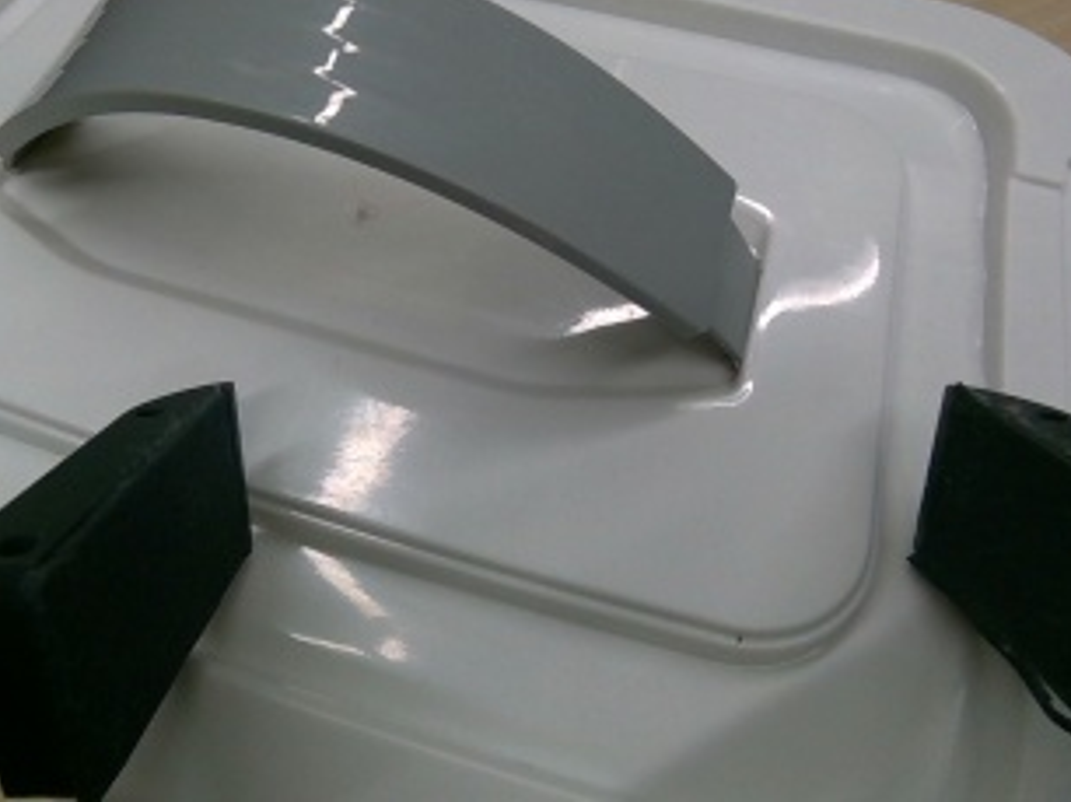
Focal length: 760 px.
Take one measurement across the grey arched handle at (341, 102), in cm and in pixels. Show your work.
Actual size: about 10.4 cm
Edge pixels: (88, 33), (730, 209)
Size in the image = sqrt((730 - 88)^2 + (209 - 33)^2) = 666 px
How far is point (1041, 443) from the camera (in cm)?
8.2
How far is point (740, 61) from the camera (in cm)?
19.8
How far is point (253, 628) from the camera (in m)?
0.096
